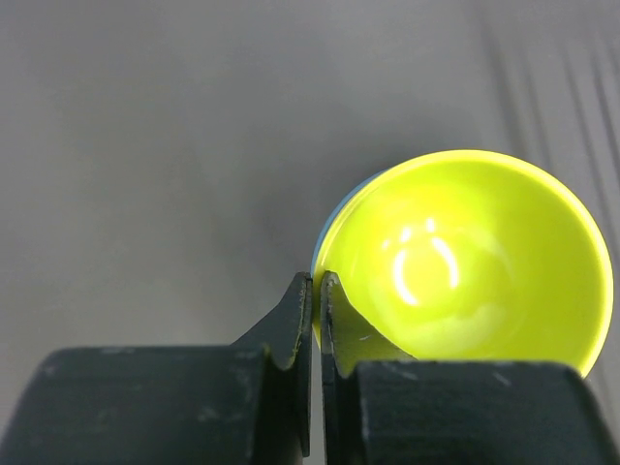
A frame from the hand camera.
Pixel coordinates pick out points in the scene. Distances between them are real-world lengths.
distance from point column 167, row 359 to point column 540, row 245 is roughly 0.17 m
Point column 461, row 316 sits 0.19 m from the camera.
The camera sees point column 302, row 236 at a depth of 0.23 m.
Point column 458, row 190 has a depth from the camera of 0.17 m.
